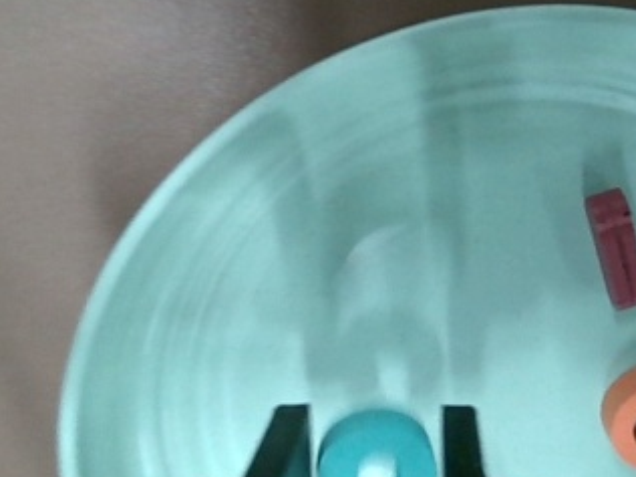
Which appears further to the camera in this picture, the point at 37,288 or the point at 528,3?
the point at 37,288

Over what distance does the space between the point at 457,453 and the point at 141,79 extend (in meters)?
0.099

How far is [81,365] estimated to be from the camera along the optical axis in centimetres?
16.8

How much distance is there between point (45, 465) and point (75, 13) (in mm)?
110

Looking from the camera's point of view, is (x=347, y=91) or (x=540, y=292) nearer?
(x=347, y=91)

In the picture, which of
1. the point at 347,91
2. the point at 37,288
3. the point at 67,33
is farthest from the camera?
the point at 37,288

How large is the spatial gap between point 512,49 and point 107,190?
93mm

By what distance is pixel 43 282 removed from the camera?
187mm

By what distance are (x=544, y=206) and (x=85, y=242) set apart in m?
0.102

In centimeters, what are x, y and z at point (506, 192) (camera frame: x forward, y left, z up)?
(16.6, -4.1, 1.0)

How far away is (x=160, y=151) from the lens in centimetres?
17.4

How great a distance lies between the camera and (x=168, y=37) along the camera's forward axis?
0.165 m

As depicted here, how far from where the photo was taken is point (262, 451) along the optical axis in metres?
0.147

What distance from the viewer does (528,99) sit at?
0.505 feet

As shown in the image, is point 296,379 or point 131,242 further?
point 296,379

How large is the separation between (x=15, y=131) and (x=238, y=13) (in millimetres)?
55

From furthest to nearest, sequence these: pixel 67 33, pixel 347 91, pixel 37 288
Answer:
1. pixel 37 288
2. pixel 67 33
3. pixel 347 91

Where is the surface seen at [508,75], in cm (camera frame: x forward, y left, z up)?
(14.9, -3.8, 3.2)

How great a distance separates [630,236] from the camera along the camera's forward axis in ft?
0.541

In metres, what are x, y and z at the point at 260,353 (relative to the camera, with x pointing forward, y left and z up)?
(0.183, 0.012, -0.025)

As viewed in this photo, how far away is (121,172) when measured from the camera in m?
0.177

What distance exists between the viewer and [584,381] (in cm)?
18.2

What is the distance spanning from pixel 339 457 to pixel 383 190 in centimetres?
5.4
